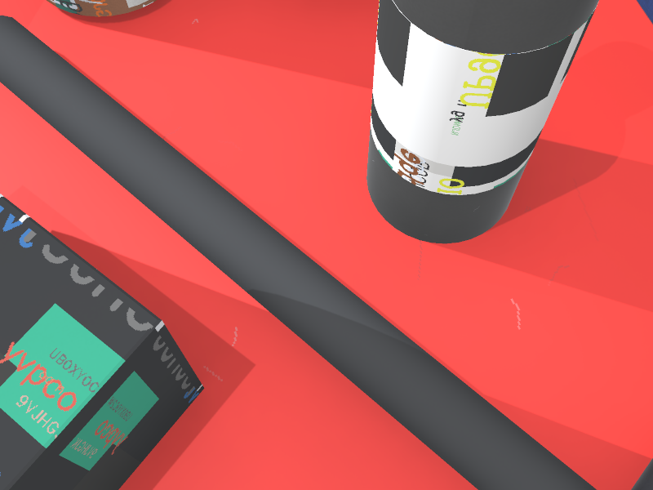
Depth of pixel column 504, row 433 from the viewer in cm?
24.4 cm
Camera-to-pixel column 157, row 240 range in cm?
30.1 cm
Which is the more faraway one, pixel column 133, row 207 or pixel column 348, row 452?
Pixel column 133, row 207
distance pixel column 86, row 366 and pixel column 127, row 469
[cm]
7.0 cm
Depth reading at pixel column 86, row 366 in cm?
20.2 cm
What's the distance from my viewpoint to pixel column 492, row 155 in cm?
24.1 cm
